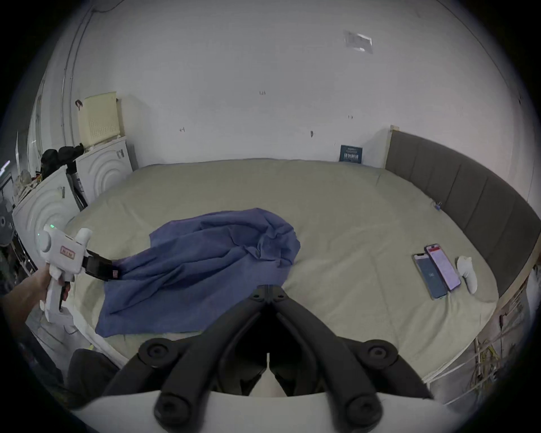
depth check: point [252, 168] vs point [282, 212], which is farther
point [252, 168]
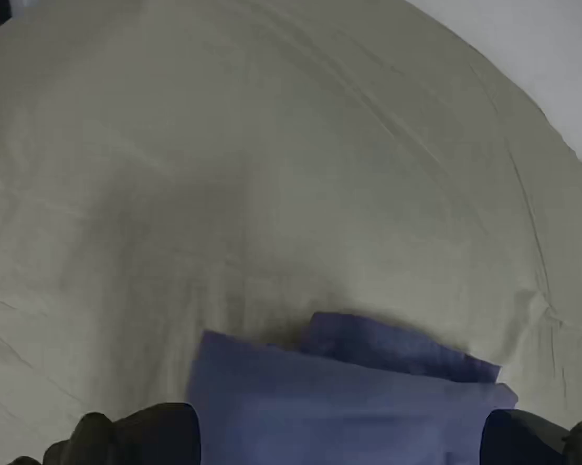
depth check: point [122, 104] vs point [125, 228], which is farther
point [122, 104]
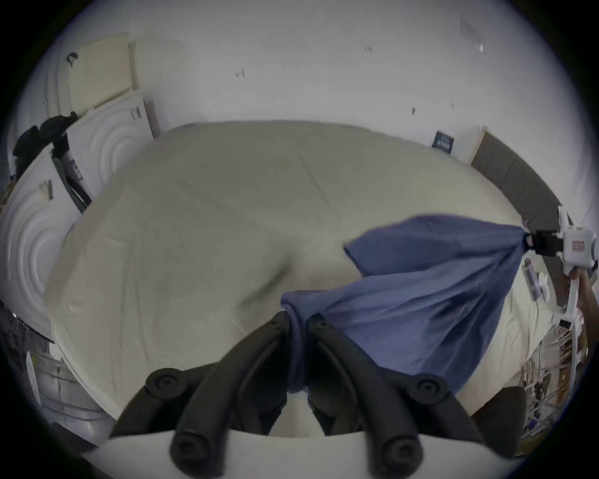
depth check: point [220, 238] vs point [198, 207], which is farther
point [198, 207]
